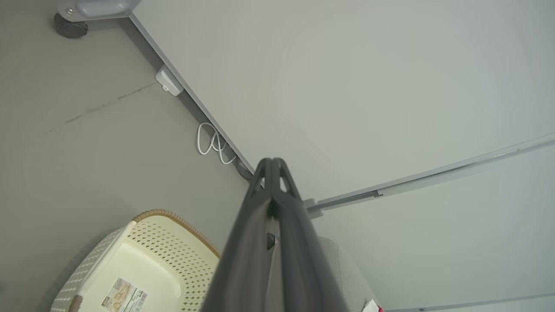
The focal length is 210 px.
For this image, determine the depth of point x=426, y=178. Measure in millimetres. Just the number.
Answer:
792
distance from camera to point x=298, y=110 in millimetres? Just the number.
Answer:
708
I'm trying to tell which is farther from the camera, point x=207, y=104 or point x=125, y=293.
Answer:
point x=207, y=104
As seen in the photo, which lies farther from the camera: point x=194, y=14 or point x=159, y=249?
Answer:
point x=194, y=14
Where along the depth axis is point x=331, y=49, counting from the camera in millimetres? Just the number.
Answer:
589
Any idea how far point x=125, y=293 is from point x=331, y=49 in millimetres? Just the number.
Answer:
757
Quick check: how far is point x=298, y=110 from point x=426, y=178 in millimetres? Just the number.
Answer:
556
